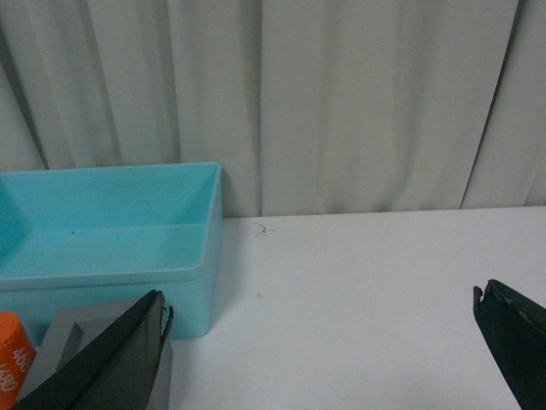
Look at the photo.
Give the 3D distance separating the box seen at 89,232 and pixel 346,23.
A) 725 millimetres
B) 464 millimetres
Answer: B
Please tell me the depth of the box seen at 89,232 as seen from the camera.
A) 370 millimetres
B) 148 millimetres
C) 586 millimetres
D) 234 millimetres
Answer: C
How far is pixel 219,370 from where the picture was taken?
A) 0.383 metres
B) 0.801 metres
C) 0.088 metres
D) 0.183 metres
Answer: A
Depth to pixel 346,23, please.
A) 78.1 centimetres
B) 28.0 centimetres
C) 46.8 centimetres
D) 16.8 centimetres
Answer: C
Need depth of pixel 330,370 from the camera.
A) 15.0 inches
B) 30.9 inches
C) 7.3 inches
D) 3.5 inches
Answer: A
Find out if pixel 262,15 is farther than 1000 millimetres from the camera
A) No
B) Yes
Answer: A
